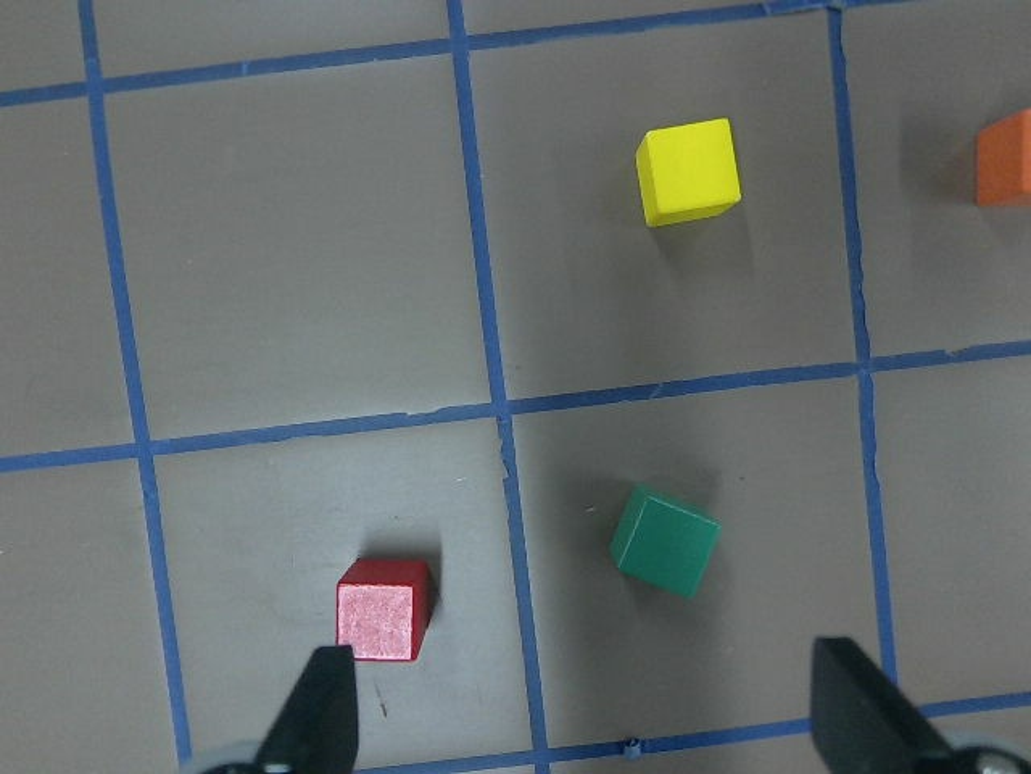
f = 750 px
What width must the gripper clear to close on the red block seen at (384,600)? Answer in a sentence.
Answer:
From the image, the width of the red block seen at (384,600) is estimated at 5.8 cm.
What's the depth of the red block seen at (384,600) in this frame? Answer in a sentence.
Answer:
From the viewpoint of this photo, the red block seen at (384,600) is 44.8 cm away.
